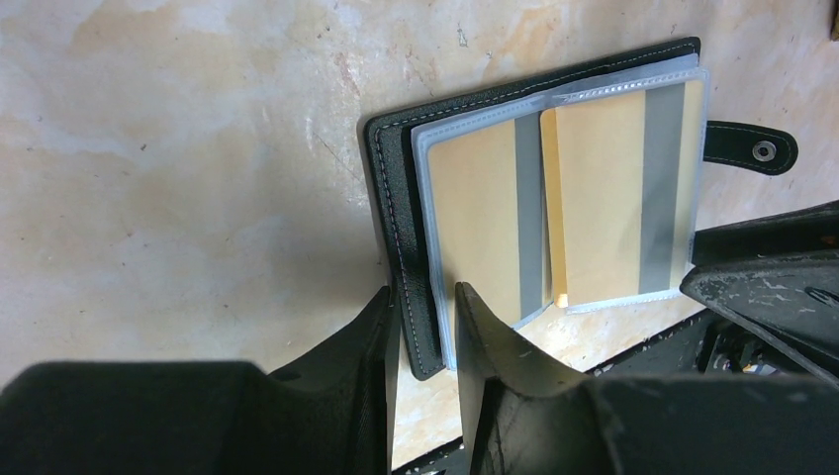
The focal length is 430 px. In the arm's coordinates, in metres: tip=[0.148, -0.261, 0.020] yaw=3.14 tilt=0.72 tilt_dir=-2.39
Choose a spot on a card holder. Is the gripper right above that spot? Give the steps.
Card holder: pixel (388, 178)
Where the gripper would land: (425, 292)
Gap right in the picture ≈ -0.012 m
Gap up in the picture ≈ 0.041 m
Picture right, in the arm's axes = (cos(yaw), sin(yaw)) = (cos(3.14), sin(3.14)) = (-1.000, 0.002)
Picture up, in the arm's axes = (-sin(yaw), cos(yaw)) = (-0.002, -1.000)
Move = gap right * picture right + gap up * picture up = -0.012 * (-1.000, 0.002) + 0.041 * (-0.002, -1.000) = (0.012, -0.041) m
New position = tip + move = (0.148, -0.261) + (0.012, -0.041) = (0.160, -0.302) m
Distance to move = sqrt(0.012^2 + (-0.041)^2) = 0.043 m
Lined up (within 0.02 m)? 0.043 >= 0.02, so no
